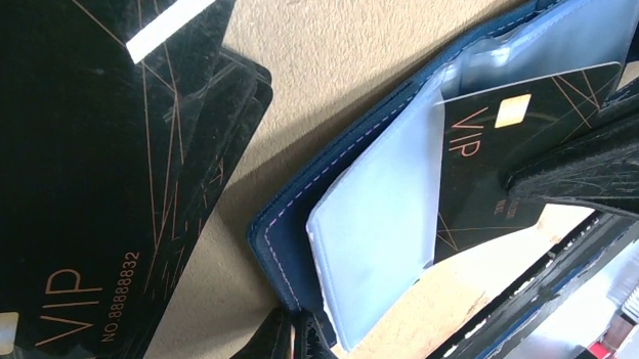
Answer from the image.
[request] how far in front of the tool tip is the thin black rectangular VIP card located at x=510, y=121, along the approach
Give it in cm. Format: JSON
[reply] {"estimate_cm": 3.4}
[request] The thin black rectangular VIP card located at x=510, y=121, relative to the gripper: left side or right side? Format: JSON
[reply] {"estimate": "right"}
